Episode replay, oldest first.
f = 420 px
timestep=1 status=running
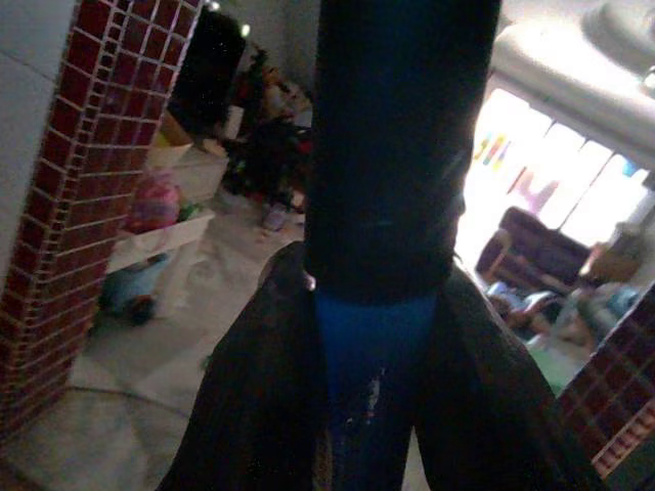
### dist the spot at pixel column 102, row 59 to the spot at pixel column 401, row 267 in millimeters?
Roughly 659 millimetres

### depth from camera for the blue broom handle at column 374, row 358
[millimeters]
Roughly 67 millimetres

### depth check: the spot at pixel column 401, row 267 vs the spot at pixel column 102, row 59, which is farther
The spot at pixel column 102, row 59

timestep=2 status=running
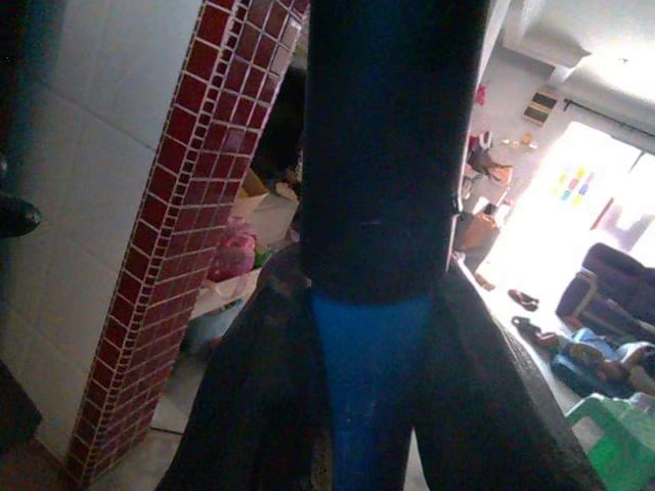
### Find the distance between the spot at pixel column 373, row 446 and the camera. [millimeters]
Roughly 75 millimetres

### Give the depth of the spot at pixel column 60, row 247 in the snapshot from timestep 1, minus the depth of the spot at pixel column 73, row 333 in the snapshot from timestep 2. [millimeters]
-134 millimetres

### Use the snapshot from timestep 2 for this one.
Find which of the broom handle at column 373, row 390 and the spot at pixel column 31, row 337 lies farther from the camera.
The spot at pixel column 31, row 337

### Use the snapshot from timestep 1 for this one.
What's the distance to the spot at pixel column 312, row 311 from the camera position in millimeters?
Roughly 66 millimetres

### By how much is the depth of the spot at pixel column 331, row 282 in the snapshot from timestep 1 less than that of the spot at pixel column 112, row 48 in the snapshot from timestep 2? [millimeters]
599 millimetres

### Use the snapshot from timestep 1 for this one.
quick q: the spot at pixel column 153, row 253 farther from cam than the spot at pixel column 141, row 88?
Yes

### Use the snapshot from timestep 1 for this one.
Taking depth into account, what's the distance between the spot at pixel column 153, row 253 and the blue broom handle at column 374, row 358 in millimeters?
Roughly 1087 millimetres

